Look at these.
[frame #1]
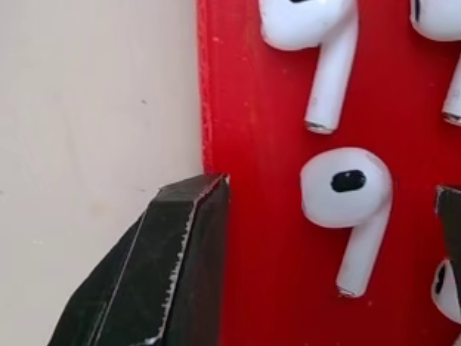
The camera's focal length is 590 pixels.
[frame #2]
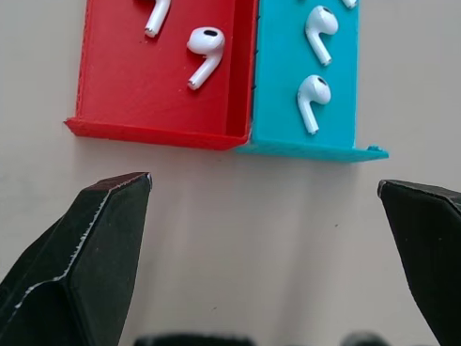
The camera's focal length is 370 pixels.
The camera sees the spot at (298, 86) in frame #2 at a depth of 19.0 cm.
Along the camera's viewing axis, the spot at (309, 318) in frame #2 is 18.8 cm out.
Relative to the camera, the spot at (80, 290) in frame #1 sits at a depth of 7.1 cm.
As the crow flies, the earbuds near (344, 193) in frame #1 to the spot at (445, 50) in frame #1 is 3.4 cm.
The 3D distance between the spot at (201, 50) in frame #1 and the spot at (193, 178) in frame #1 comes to 2.4 cm.
